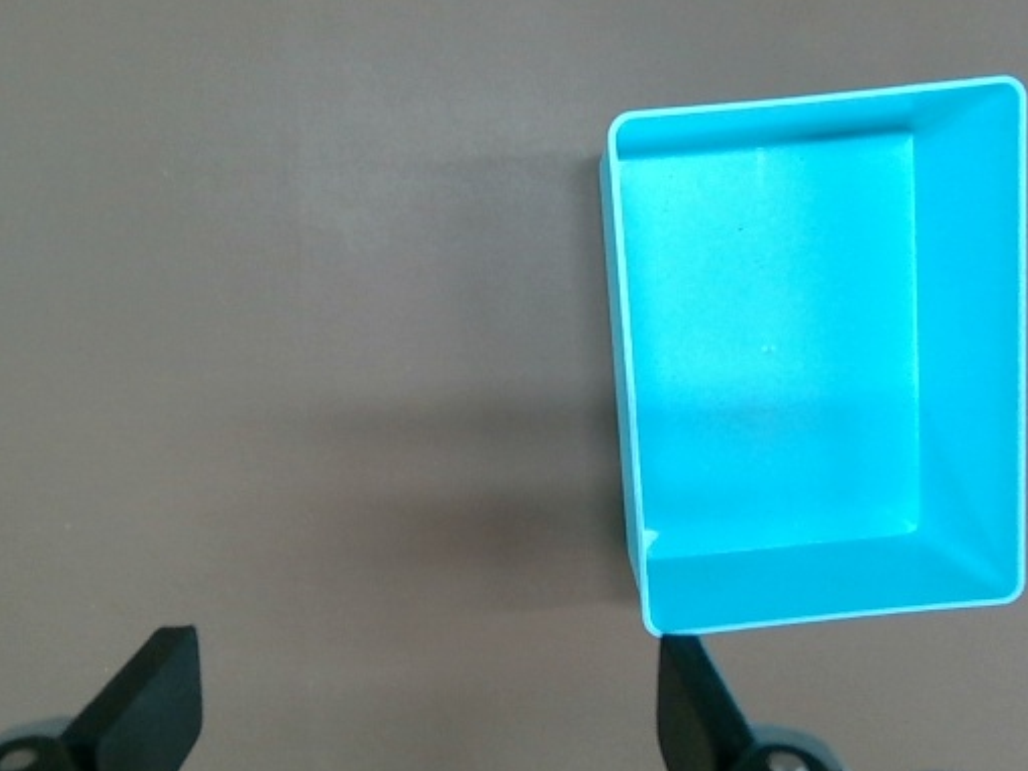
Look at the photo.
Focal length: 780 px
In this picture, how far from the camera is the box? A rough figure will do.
507 mm
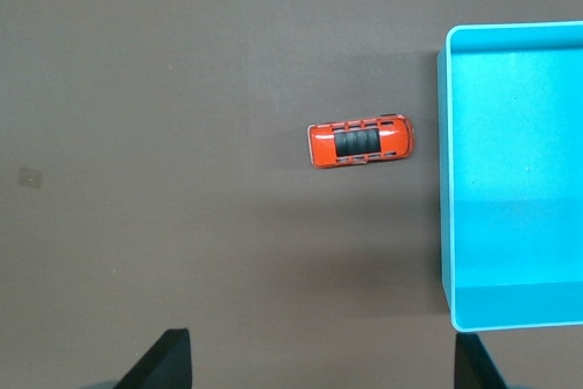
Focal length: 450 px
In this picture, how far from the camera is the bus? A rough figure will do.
503 mm
